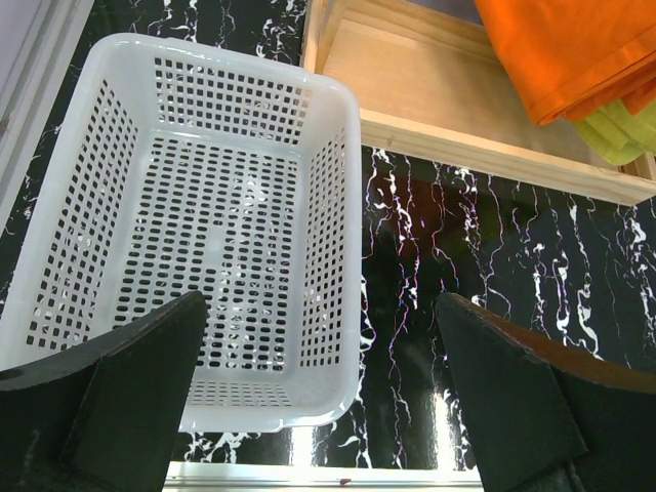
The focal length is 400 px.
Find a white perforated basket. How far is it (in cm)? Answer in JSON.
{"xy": [203, 171], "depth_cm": 46.1}
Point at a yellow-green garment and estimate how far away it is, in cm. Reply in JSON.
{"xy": [620, 135], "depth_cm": 51.3}
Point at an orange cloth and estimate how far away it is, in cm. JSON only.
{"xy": [572, 55], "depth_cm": 44.8}
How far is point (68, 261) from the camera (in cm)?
33.0
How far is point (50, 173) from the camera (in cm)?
31.7
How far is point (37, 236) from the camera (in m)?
0.297
